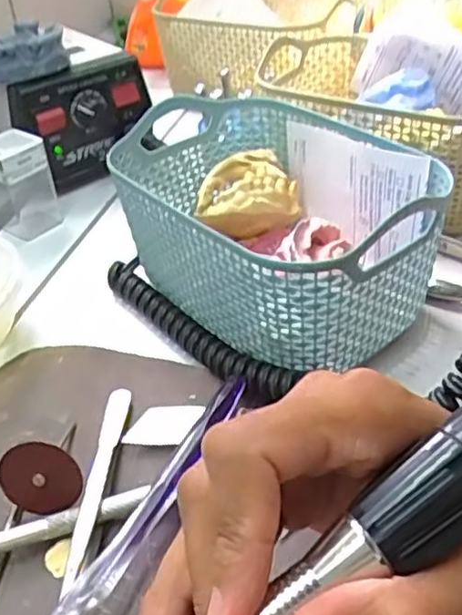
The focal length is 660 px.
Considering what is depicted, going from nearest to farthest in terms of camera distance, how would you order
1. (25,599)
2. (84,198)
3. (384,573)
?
(384,573), (25,599), (84,198)

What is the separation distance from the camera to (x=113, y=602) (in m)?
0.242

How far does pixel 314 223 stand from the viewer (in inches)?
13.89

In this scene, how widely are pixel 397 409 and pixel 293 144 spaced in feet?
0.814

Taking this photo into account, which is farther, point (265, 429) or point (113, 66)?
point (113, 66)

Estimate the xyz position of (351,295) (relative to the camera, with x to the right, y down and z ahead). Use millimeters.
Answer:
(51, -5, 278)

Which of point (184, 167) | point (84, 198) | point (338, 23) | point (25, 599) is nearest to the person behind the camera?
point (25, 599)

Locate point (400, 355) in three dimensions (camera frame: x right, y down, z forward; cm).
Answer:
(8.7, 2.5, 33.3)

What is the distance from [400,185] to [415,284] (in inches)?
2.18

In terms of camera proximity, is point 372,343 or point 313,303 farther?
point 372,343

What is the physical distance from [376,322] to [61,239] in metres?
0.241

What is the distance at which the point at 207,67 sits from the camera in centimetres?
56.0

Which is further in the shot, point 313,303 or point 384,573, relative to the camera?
point 313,303

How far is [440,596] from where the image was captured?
5.91 inches

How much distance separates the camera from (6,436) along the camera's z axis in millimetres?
309

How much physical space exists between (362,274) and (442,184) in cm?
7.5

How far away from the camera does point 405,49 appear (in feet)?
1.482

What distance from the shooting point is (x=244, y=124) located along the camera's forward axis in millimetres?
403

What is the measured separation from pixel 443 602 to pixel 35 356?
25.6 centimetres

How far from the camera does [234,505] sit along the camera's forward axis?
0.157 meters

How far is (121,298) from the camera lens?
15.00 inches

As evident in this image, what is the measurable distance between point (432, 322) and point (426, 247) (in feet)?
0.220

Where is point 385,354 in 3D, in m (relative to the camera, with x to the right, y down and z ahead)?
(0.079, 0.024, 0.331)
